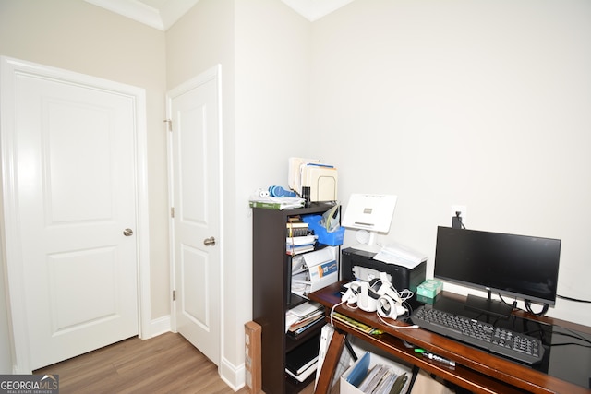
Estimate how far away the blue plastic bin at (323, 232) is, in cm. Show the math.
Opposite edges: (301, 217), (343, 241)
Real size: about 34.4 cm
Size in pixels = sqrt((343 - 301)^2 + (241 - 217)^2) = 48 px
Focal length: about 250 px
Distance from the camera = focal length * real size / size in pixels = 250 * 34.4 / 48 = 179.2 cm
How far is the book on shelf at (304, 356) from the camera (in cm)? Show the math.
Opposite edges: (285, 365), (319, 343)
Real size: about 28.5 cm
Size in pixels = sqrt((319 - 285)^2 + (365 - 343)^2) = 40 px
Distance from the camera = focal length * real size / size in pixels = 250 * 28.5 / 40 = 178.1 cm
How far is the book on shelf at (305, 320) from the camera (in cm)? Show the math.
Opposite edges: (286, 331), (323, 310)
Real size: about 28.3 cm
Size in pixels = sqrt((323 - 286)^2 + (331 - 310)^2) = 43 px
Distance from the camera = focal length * real size / size in pixels = 250 * 28.3 / 43 = 164.5 cm
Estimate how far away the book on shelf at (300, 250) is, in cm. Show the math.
Opposite edges: (286, 251), (314, 249)
Real size: about 17.9 cm
Size in pixels = sqrt((314 - 286)^2 + (251 - 249)^2) = 28 px
Distance from the camera = focal length * real size / size in pixels = 250 * 17.9 / 28 = 159.8 cm
